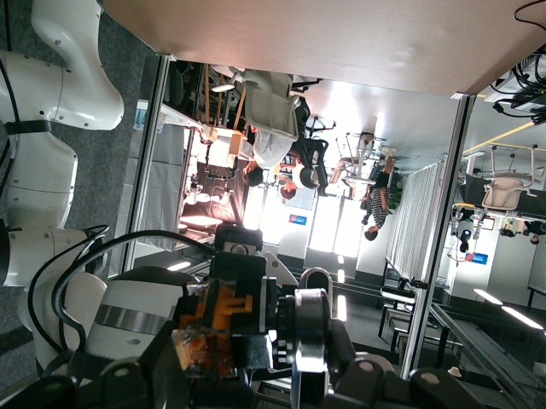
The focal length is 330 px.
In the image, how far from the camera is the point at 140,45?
50.45 inches

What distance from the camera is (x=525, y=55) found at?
2.764ft

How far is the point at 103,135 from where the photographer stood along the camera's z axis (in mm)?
1186

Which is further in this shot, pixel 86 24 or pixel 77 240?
pixel 86 24

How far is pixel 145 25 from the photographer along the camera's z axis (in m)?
1.104

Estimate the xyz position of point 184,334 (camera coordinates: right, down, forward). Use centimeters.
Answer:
(-3.7, 5.2, 13.5)

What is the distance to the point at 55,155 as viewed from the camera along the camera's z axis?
0.575m

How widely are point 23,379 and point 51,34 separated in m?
1.001

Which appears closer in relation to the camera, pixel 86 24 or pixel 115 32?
pixel 86 24

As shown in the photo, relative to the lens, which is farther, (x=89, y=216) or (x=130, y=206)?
(x=130, y=206)

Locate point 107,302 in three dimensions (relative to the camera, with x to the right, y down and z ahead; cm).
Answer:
(-14.6, 8.1, 28.4)

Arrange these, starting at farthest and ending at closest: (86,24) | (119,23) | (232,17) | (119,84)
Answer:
(119,84) → (119,23) → (232,17) → (86,24)

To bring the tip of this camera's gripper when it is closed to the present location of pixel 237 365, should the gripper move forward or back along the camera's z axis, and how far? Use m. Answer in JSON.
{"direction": "back", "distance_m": 0.026}

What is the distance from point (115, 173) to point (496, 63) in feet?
4.368

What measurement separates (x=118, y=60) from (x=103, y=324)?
119.0 centimetres

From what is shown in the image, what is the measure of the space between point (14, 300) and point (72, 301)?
645 mm

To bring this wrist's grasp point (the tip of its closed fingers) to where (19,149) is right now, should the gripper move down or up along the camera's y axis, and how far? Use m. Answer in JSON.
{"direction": "up", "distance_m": 0.161}

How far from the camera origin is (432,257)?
114.7cm

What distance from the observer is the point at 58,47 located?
619 millimetres

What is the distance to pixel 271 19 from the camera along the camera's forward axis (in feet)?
2.967

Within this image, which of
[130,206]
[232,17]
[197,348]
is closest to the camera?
[197,348]

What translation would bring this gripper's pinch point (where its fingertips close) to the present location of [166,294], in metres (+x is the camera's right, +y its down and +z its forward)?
(-0.083, 0.012, 0.119)

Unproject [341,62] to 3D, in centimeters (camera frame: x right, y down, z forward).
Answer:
(22.0, -48.7, 110.0)

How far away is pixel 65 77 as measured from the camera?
1.996 feet

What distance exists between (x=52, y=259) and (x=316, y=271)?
453 mm

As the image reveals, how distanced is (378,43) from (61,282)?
940mm

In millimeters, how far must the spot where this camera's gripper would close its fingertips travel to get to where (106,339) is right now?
166
